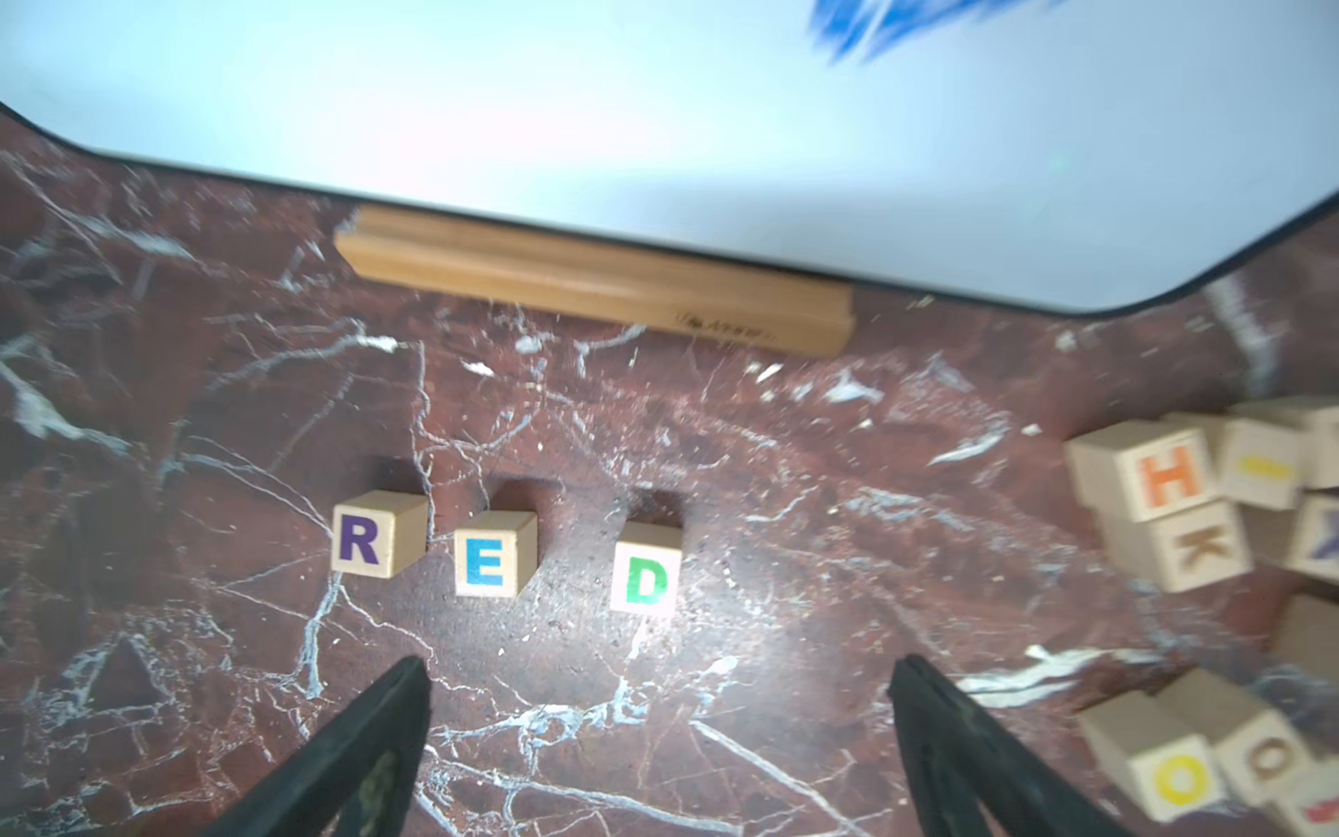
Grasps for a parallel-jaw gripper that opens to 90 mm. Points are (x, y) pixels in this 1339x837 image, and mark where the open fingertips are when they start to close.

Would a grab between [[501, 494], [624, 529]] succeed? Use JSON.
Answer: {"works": false, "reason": "finger_hits_object"}

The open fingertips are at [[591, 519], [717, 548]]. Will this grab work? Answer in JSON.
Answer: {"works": true}

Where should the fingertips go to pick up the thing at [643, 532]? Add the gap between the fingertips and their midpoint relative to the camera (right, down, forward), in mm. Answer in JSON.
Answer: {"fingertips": [[598, 552], [702, 567]], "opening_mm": 51, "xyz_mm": [-4, 67, 230]}

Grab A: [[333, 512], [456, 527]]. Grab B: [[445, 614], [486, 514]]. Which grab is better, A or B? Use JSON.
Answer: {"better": "A", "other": "misses"}

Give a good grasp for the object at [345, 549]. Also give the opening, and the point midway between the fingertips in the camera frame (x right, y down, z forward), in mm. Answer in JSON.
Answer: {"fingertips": [[351, 488], [444, 529]], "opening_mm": 51, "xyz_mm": [-131, 46, 237]}

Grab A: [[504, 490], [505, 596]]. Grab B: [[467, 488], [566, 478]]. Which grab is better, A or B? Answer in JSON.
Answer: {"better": "A", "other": "slips"}

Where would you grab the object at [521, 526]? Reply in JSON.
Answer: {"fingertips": [[448, 487], [578, 566]]}

